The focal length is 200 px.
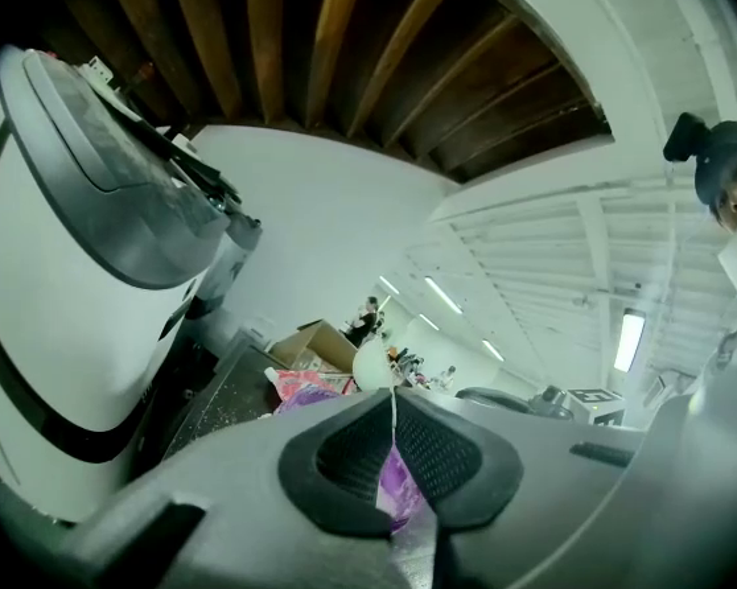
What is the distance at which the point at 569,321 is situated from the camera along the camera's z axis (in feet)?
6.26

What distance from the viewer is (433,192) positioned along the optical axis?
150.8cm

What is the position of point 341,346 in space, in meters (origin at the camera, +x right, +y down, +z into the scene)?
(-0.150, 0.287, 1.081)

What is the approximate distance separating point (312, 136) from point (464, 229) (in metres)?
1.94

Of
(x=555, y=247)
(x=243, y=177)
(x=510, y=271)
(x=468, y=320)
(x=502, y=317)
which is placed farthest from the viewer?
(x=468, y=320)

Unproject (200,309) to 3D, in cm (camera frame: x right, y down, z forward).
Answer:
(-79.0, 7.4, 79.9)

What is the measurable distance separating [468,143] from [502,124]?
29.5 cm

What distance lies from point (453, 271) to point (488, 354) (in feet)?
11.64

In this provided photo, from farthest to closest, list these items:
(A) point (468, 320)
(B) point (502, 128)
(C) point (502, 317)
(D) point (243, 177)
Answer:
(A) point (468, 320) → (C) point (502, 317) → (D) point (243, 177) → (B) point (502, 128)

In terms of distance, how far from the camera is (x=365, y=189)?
1340 mm

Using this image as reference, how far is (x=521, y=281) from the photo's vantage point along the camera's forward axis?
218.7 cm

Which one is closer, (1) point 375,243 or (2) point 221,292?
(2) point 221,292

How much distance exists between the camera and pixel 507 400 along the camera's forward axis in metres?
0.19

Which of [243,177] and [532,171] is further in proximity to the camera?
[243,177]

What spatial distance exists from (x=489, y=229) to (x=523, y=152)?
1044mm

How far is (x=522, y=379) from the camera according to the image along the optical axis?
14.714ft

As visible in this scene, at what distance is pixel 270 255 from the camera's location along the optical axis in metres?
1.25

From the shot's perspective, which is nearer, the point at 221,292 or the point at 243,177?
the point at 221,292

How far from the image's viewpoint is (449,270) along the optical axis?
10.739 ft

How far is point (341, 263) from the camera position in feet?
4.64

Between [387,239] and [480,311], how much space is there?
10.506 feet

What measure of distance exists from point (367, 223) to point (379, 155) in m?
0.54

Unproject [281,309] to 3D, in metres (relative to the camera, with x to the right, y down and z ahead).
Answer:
(-0.602, 0.107, 1.345)
